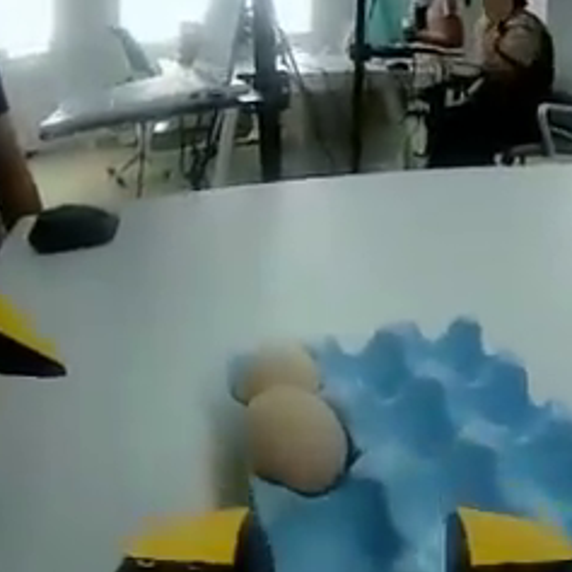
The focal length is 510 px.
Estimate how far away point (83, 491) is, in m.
0.21
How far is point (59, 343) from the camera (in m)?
0.32
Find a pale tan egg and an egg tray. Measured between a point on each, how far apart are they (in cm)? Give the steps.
Pale tan egg: pixel (273, 368), depth ~ 22.5 cm
Egg tray: pixel (450, 430), depth ~ 21.3 cm
Offset in the image plane ~ 8.3 cm
Depth offset = 22.5 - 21.3 = 1.2 cm
Total distance = sqrt(offset in the image plane**2 + depth offset**2) = sqrt(8.3**2 + 1.2**2) = 8.4 cm
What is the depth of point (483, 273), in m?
0.41
